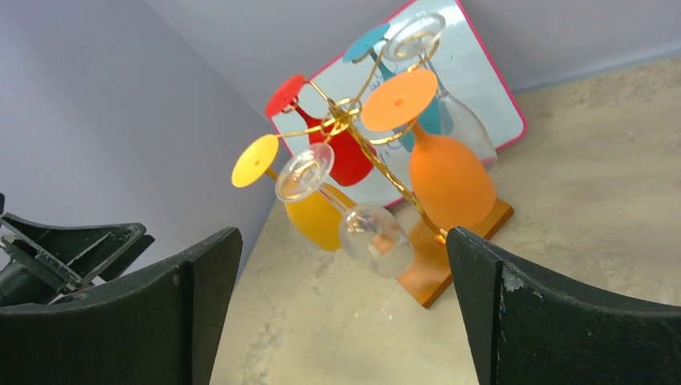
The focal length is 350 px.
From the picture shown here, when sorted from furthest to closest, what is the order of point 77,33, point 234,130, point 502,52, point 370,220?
point 234,130 > point 77,33 > point 502,52 > point 370,220

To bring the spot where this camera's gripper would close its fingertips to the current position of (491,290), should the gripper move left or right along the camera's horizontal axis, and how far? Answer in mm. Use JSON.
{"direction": "right", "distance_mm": 45}

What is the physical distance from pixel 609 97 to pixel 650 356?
0.673 m

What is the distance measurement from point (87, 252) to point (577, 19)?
0.770 m

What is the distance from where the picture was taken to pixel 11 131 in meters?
0.634

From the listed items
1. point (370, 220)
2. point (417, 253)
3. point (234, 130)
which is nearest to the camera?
point (370, 220)

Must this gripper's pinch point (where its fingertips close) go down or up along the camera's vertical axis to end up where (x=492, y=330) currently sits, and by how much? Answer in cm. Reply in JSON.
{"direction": "down", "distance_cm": 2.5}

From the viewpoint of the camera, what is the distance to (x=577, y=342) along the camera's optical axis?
66mm

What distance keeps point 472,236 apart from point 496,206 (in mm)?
477

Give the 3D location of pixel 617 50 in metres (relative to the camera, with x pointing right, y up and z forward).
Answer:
(0.461, 0.253, 0.587)

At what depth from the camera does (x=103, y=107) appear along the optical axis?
0.746 metres

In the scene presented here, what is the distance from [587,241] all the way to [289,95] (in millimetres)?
451

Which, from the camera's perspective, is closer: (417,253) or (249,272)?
(417,253)

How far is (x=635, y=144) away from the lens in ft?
1.655

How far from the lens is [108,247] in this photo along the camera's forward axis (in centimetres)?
37.5

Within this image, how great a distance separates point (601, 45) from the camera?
1.938ft

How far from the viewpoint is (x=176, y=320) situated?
0.305 feet

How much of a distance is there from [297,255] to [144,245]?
394mm

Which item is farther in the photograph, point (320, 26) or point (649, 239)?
point (320, 26)

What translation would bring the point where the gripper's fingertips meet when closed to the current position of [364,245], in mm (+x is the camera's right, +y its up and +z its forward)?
(22, -37, 242)

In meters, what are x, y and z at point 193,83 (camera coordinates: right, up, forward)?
(-0.400, 0.300, 0.906)

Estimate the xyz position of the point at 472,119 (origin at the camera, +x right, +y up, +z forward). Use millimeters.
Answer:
(148, 93, 411)

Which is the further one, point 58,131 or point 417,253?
point 58,131

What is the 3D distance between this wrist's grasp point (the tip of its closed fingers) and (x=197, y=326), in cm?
6.7

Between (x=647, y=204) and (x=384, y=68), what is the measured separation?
39.2 centimetres

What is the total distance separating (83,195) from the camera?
70.2 centimetres

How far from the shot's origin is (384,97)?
32.6 centimetres
